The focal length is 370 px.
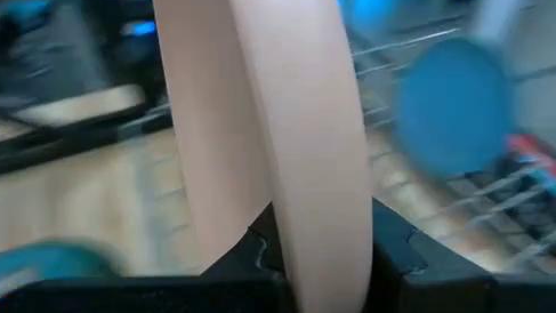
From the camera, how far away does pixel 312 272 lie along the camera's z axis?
63mm

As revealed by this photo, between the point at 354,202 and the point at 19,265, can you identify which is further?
the point at 19,265

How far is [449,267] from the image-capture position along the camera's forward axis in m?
0.060

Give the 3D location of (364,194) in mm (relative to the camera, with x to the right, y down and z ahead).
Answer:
(15, 7, 65)

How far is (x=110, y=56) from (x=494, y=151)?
0.577m

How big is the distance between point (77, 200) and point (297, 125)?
622 mm

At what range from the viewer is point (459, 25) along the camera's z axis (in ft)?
9.211

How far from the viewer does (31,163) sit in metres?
0.650

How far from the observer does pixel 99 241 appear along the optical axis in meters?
0.538

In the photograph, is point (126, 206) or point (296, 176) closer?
point (296, 176)

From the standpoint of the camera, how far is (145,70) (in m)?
0.622

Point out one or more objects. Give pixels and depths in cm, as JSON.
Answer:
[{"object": "plate", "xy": [276, 104], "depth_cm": 6.0}]

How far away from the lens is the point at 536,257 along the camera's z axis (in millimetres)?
464

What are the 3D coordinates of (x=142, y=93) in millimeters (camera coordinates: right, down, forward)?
(-237, -112, 661)

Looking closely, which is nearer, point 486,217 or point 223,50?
point 223,50

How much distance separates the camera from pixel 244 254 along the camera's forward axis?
6.7 centimetres

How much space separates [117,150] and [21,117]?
0.157 m

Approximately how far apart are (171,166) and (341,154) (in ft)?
1.995
